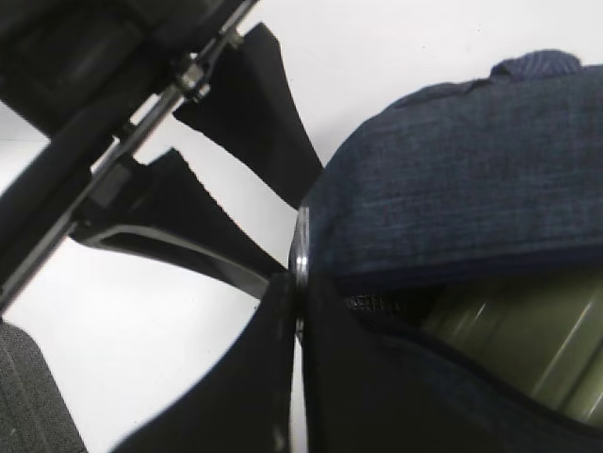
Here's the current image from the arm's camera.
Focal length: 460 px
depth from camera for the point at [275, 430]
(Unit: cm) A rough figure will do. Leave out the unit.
6
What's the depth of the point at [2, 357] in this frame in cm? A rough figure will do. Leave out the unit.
28
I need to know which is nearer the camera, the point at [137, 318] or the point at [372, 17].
point at [137, 318]
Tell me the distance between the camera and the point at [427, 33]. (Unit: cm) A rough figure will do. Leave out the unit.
42
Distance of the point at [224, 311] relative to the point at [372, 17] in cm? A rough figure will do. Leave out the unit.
30
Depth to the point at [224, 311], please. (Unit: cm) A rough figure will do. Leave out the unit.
30
